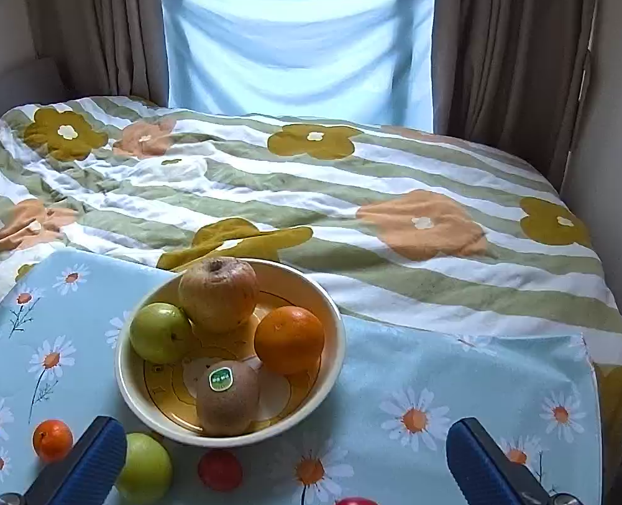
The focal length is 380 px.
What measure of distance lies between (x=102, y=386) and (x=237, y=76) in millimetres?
1488

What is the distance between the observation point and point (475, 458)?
3.34 inches

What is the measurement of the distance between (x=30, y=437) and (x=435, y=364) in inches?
15.35

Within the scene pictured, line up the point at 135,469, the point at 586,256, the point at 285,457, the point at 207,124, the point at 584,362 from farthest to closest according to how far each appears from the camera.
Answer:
the point at 207,124
the point at 586,256
the point at 584,362
the point at 285,457
the point at 135,469

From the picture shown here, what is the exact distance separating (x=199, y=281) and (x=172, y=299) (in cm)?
6.7

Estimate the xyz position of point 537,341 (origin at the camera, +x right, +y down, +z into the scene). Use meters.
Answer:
(0.252, 0.087, 0.360)

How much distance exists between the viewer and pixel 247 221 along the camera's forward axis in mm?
824

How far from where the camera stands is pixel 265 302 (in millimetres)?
378

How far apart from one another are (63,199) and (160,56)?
2.751ft

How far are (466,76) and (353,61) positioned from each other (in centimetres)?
44.1

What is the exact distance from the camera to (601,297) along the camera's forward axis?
59.7 centimetres

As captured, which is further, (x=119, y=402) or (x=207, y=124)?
(x=207, y=124)

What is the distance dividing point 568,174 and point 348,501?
4.597 ft

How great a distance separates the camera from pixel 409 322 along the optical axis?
609 mm

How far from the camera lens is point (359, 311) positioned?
24.62 inches

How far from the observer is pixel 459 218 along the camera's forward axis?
819mm

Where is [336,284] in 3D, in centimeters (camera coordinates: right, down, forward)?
(4.5, 5.6, 66.6)

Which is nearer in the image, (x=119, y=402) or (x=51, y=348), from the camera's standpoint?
(x=119, y=402)

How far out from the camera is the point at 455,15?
106.1 centimetres

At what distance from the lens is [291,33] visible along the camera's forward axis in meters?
1.352

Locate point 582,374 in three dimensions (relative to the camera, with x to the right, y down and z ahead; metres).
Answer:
(0.283, 0.111, 0.305)

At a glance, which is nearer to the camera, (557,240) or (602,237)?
(557,240)

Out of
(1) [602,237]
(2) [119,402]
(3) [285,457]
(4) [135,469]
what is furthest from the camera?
(1) [602,237]
